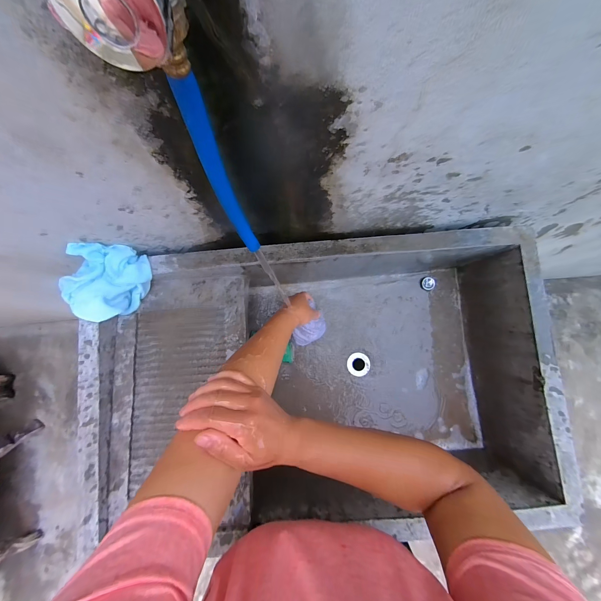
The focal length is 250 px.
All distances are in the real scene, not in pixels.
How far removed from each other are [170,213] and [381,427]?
0.653 m

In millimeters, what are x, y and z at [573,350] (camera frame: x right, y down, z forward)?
(1360, 250, 1269)

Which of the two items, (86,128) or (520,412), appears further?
(520,412)

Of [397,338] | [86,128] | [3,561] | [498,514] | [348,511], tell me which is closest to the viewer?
[86,128]

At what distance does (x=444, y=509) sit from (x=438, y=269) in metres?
0.553

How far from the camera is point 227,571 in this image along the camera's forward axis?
213mm

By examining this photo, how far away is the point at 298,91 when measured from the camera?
20.1cm

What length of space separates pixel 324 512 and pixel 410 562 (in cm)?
28.4

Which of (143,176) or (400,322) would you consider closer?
(143,176)

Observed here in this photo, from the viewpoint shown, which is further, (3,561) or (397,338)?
(3,561)

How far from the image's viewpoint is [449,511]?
26.9 cm

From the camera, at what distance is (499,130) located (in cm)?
26.2

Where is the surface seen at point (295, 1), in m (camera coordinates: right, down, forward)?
(-0.003, -0.172, 0.146)

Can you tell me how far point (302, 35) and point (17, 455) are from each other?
2036mm

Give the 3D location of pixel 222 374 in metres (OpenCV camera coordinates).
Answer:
(-0.097, 0.092, 0.315)

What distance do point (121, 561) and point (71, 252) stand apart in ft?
1.515

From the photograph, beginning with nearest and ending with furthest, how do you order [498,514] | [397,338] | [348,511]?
[498,514]
[348,511]
[397,338]

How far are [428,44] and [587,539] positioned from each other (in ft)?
6.437

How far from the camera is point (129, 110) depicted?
0.205 metres

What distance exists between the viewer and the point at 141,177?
0.944ft

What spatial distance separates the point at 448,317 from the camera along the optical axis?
664 mm

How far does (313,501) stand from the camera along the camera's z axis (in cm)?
49.4

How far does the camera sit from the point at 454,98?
21.8 centimetres
